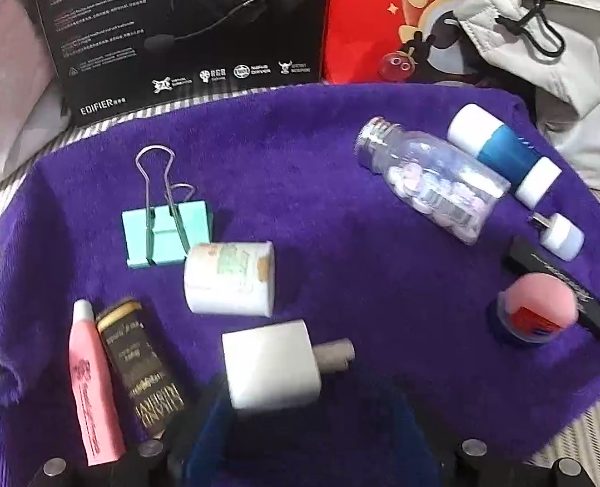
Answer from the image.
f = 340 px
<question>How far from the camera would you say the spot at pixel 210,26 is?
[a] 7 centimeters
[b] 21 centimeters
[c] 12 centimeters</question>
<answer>b</answer>
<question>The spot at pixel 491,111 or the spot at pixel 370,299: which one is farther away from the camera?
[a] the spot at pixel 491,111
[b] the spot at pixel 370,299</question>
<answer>a</answer>
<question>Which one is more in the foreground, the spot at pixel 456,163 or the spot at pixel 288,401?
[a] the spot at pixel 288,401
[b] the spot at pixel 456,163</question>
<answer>a</answer>
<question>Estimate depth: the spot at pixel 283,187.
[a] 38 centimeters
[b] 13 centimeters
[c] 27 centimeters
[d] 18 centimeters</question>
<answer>d</answer>
